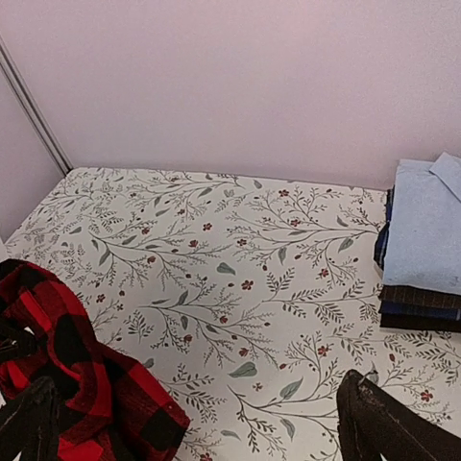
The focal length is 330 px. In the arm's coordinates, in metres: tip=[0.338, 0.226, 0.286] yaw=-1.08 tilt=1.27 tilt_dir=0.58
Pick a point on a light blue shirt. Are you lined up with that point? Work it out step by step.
Light blue shirt: at (445, 223)
Where the gripper would land, going straight down: below the picture
Error right in the picture ≈ 0.236 m
Error up in the picture ≈ 0.177 m
Picture right, in the arm's axes = (cos(yaw), sin(yaw)) = (cos(-1.08), sin(-1.08)) = (0.471, -0.882)
Picture up, in the arm's axes = (-sin(yaw), cos(yaw)) = (0.882, 0.471)
Move = error right × picture right + error up × picture up = 0.236 × (0.471, -0.882) + 0.177 × (0.882, 0.471) = (0.267, -0.125) m
Goal = tip + move = (0.338, 0.226) + (0.267, -0.125) = (0.605, 0.101) m
Length of the move = √(0.267² + (-0.125)²) = 0.295 m
Lined up (within 0.02 m)? 0.295 ≥ 0.02, so no
